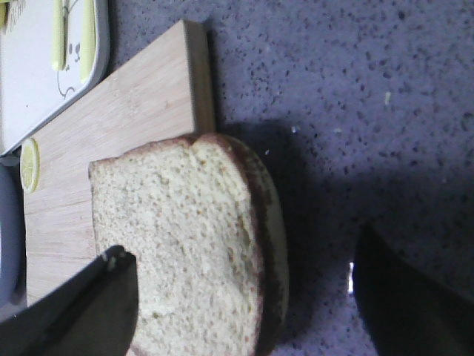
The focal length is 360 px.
Q1. If the end effector wanted to touch the wooden cutting board @ (157,98), how should it shift along each of its own axes?
A1. 5.1 centimeters to the left; 3.4 centimeters up; 12.3 centimeters forward.

Q2. Fingertips to the bread @ (191,205): how far?
A2. 5.6 centimeters.

